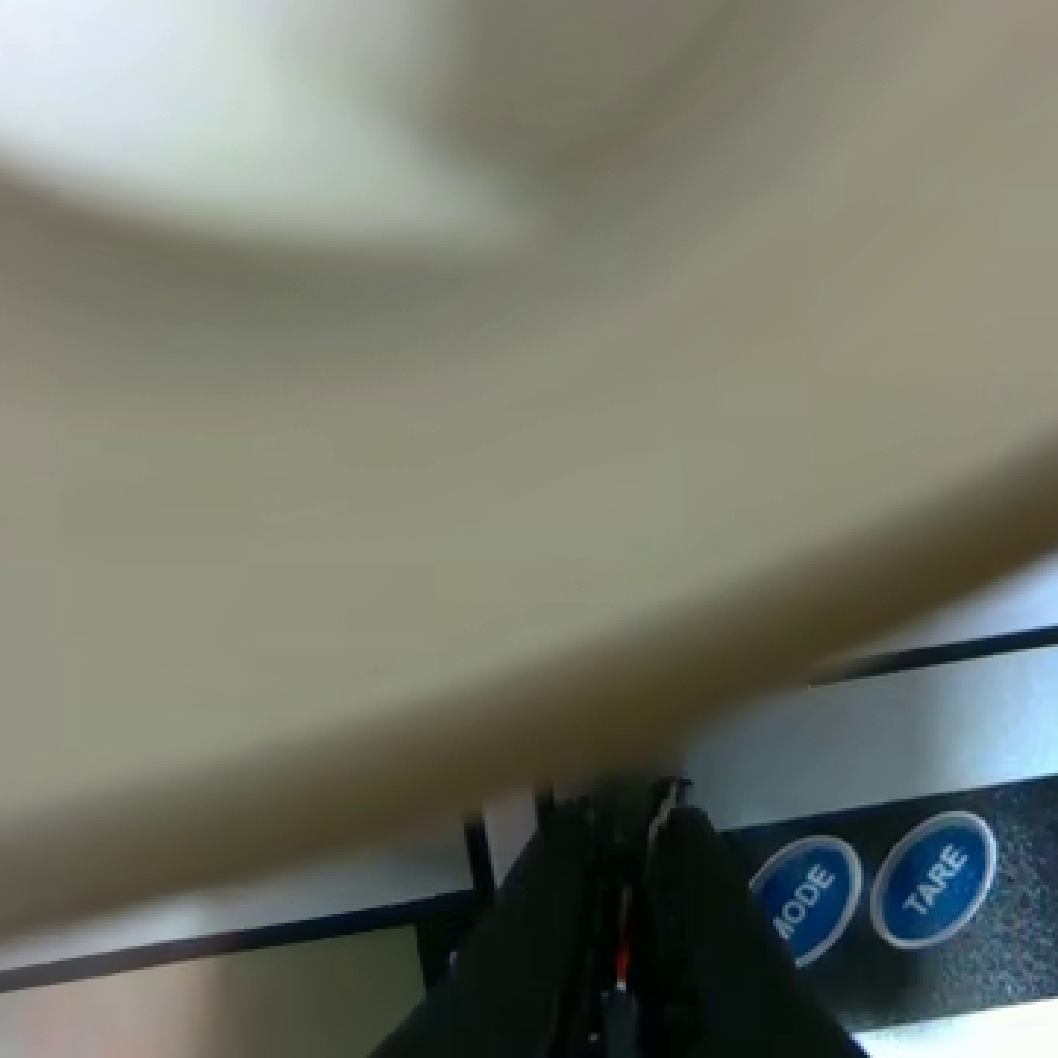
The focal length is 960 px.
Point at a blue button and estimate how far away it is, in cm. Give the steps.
Position in the image: (933, 886)
Edge pixels: (880, 936), (990, 825)
Apparent size = √((990 − 880)² + (936 − 825)²) = 156 px
Actual size ≈ 1.6 cm
Distance from the camera = focal length × actual size ÷ apparent size = 960 × 1.6 ÷ 156 = 9.8 cm
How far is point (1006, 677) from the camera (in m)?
0.097
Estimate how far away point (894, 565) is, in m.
0.097
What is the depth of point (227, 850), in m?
0.094
